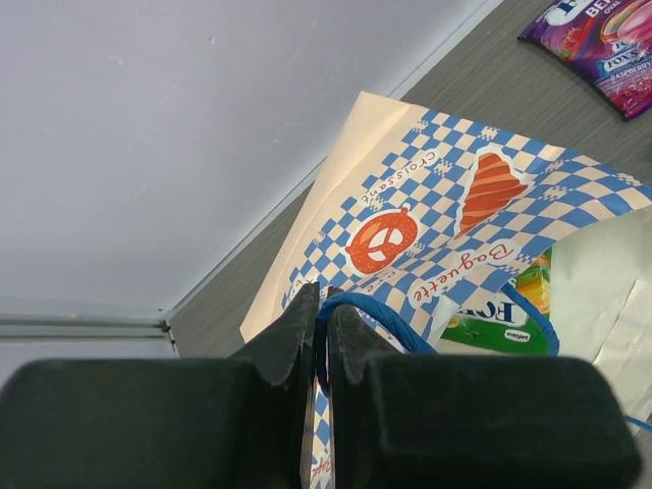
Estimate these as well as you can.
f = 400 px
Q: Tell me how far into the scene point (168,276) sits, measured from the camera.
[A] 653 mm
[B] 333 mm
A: [A] 653 mm
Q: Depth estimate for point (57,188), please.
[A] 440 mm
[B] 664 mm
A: [A] 440 mm
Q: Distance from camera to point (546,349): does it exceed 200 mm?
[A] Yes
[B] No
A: [A] Yes
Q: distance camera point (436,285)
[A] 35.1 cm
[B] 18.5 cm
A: [B] 18.5 cm
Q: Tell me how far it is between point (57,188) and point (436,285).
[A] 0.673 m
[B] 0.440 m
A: [B] 0.440 m
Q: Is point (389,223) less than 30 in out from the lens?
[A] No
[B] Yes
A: [B] Yes
